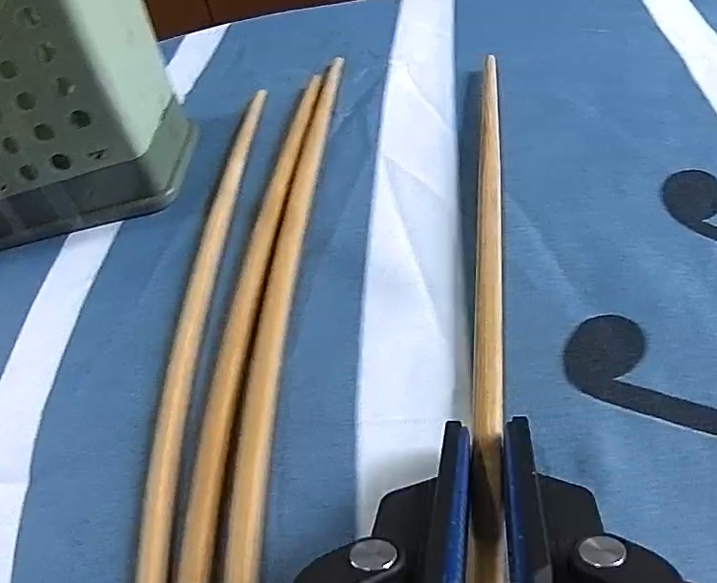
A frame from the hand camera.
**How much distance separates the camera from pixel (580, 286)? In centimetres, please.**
15.3 centimeters

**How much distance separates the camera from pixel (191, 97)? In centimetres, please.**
27.5 centimeters

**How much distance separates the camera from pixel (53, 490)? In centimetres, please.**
14.9 centimeters

